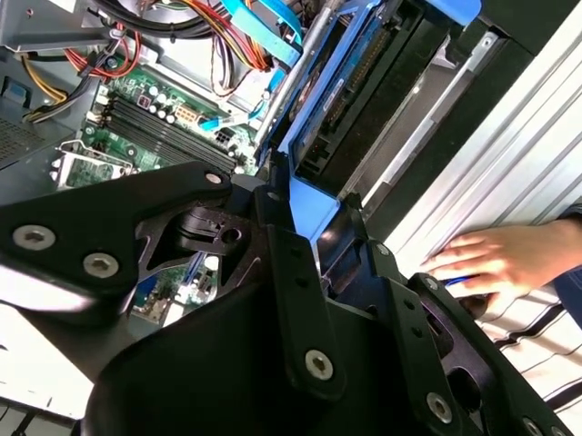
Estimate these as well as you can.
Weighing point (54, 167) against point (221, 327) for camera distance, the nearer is point (221, 327).
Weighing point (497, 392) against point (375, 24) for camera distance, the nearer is point (497, 392).
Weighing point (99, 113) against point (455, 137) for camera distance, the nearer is point (455, 137).
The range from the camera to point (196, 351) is 0.063 metres.
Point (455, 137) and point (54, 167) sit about 0.353 metres from each other.
